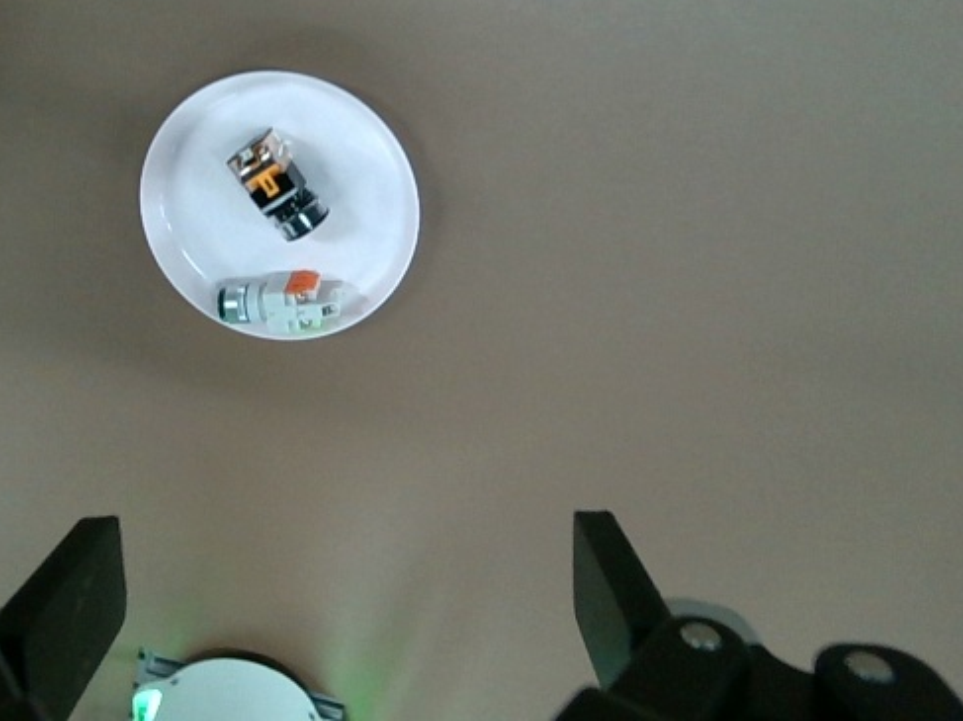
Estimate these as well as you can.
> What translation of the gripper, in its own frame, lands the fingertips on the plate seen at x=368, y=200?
Left 0.5 cm; up 5.2 cm; forward 35.1 cm.
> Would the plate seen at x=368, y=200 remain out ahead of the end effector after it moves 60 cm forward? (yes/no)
No.
